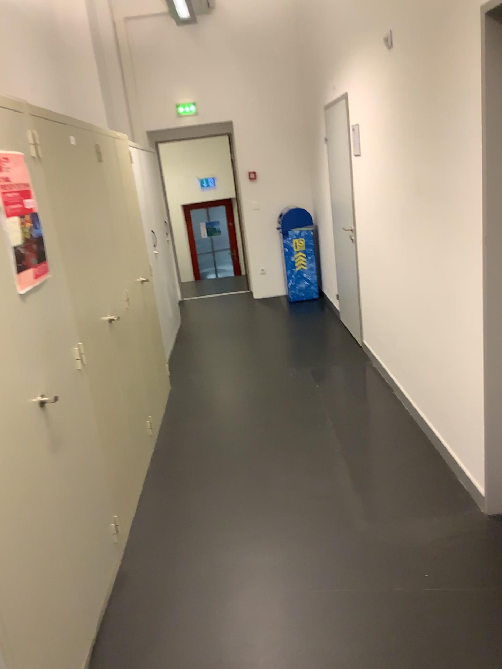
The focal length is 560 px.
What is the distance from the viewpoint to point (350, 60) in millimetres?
3725

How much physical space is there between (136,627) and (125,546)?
0.49m

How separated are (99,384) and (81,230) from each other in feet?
2.32

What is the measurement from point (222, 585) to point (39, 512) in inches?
34.3

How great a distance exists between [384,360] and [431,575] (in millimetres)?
1919

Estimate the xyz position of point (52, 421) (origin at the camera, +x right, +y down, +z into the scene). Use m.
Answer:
(-0.66, 0.31, 1.86)

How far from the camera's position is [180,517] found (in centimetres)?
267

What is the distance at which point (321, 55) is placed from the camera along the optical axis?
471 cm

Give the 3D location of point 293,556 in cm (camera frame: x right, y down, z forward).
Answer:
(18, 95, 231)

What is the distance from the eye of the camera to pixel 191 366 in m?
4.69

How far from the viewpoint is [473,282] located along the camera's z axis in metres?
2.16

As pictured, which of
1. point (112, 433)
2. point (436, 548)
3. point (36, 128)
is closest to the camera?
point (36, 128)

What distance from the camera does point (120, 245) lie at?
3.35 metres

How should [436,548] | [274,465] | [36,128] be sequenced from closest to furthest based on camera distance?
[36,128]
[436,548]
[274,465]

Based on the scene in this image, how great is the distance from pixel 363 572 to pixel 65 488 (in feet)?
3.87

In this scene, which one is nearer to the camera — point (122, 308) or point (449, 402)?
point (449, 402)

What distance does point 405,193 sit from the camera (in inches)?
116

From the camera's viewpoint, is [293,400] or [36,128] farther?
[293,400]

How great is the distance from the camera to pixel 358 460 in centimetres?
299

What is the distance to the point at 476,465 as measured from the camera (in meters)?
2.40

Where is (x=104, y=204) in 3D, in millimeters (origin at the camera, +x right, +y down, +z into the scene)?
(-787, -669, 3014)

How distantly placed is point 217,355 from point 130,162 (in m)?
1.75

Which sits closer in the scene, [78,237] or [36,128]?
[36,128]
